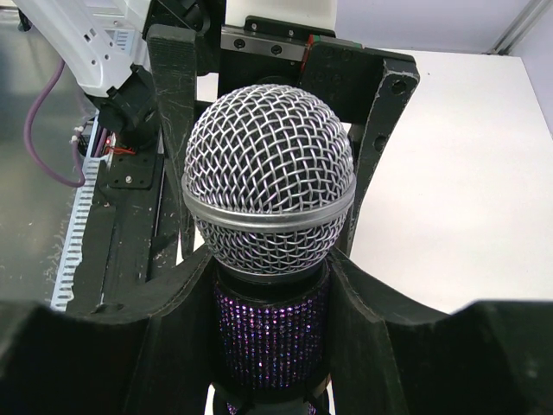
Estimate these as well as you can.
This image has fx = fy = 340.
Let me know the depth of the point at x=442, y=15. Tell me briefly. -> The depth of the point at x=442, y=15 is 71.3 centimeters.
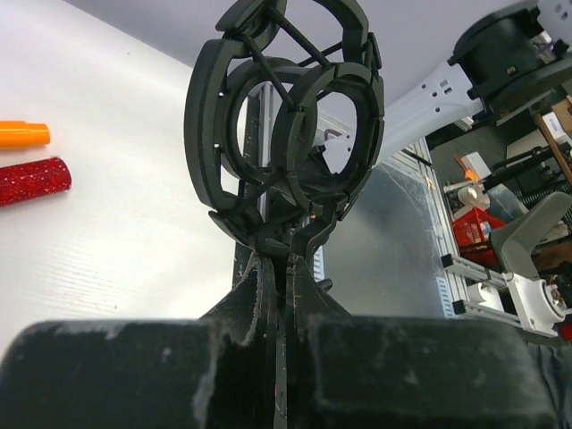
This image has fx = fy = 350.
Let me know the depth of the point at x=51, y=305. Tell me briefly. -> The depth of the point at x=51, y=305 is 35.6 centimeters.
